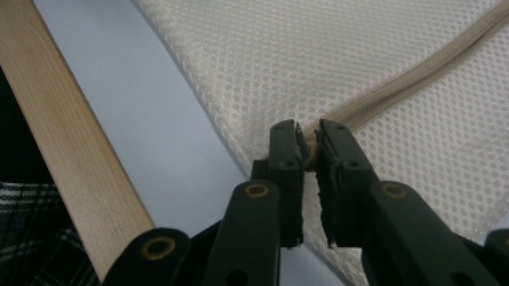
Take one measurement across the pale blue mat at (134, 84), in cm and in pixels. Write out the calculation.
Real size ≈ 4.4 cm
Opposite edges: (94, 109), (173, 61)
Size in the image = √((173 - 94)² + (109 - 61)²) = 92 px
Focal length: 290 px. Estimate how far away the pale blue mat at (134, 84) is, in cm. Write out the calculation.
Depth = focal length × real size / size in the image = 290 × 4.4 / 92 = 13.9 cm
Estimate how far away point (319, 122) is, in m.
0.101
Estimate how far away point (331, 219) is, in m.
0.076
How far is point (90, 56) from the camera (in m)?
0.141
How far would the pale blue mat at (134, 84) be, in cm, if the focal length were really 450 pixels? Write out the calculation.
Depth = focal length × real size / size in the image = 450 × 4.4 / 92 = 21.5 cm
